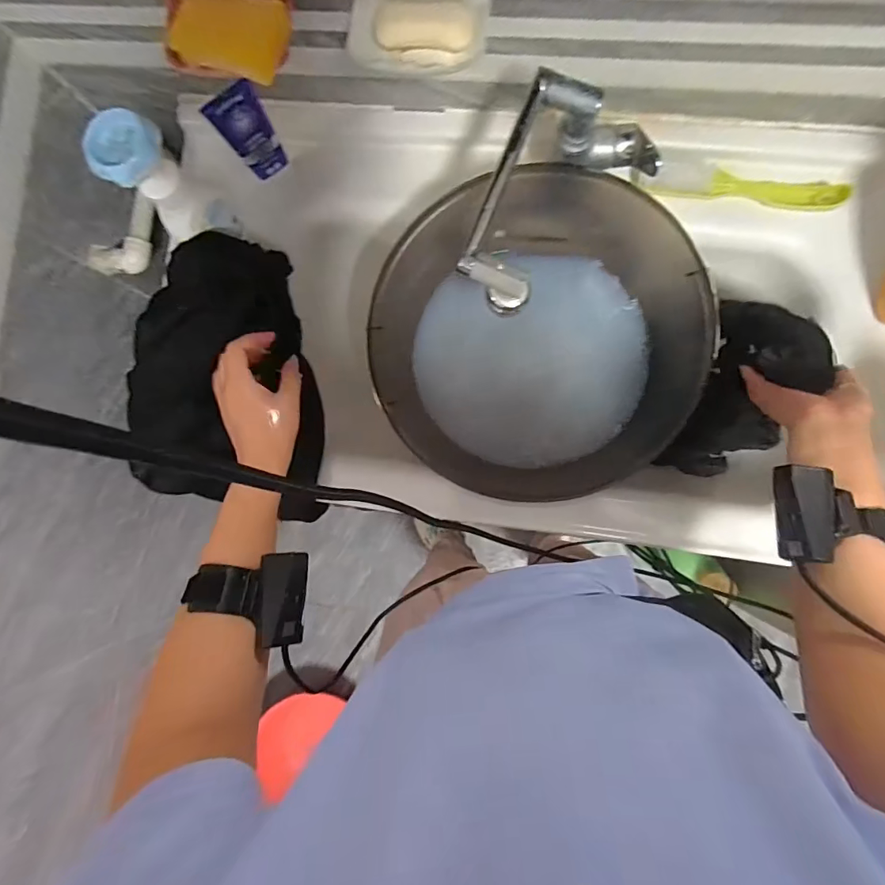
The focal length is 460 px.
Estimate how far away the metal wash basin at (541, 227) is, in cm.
56.7
